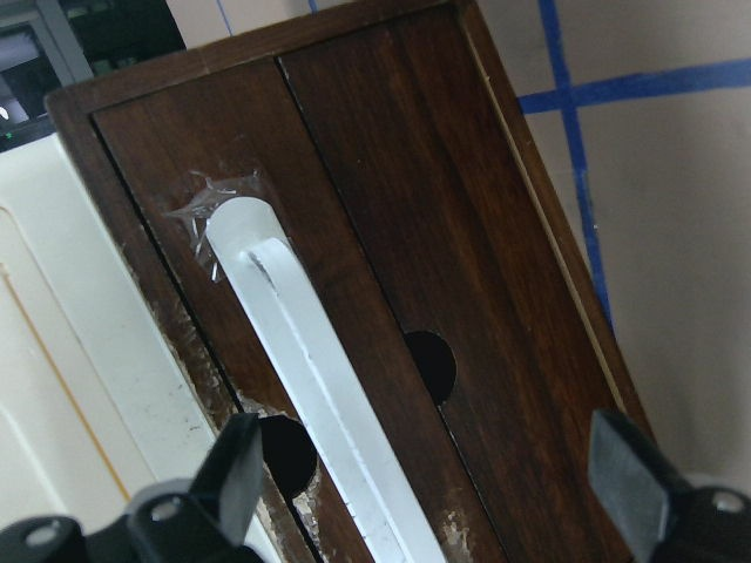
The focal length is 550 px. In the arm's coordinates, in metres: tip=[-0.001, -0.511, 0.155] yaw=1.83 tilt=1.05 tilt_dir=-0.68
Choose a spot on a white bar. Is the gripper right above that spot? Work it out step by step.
White bar: at (266, 276)
Going straight down, the gripper lands at: (732, 217)
Offset right in the image ~ -0.086 m
Offset up in the image ~ -0.004 m
Image right, in the arm's axes = (cos(yaw), sin(yaw)) = (cos(1.83), sin(1.83)) = (-0.256, 0.967)
Image up, in the arm's axes = (-sin(yaw), cos(yaw)) = (-0.967, -0.256)
Move = offset right * image right + offset up * image up = -0.086 * (-0.256, 0.967) + (-0.004) * (-0.967, -0.256) = (0.026, -0.082) m
Goal = tip + move = (-0.001, -0.511) + (0.026, -0.082) = (0.025, -0.593) m
Distance to move = sqrt(0.026**2 + (-0.082)**2) = 0.086 m
Lined up (within 0.02 m)? 0.086 >= 0.02, so no
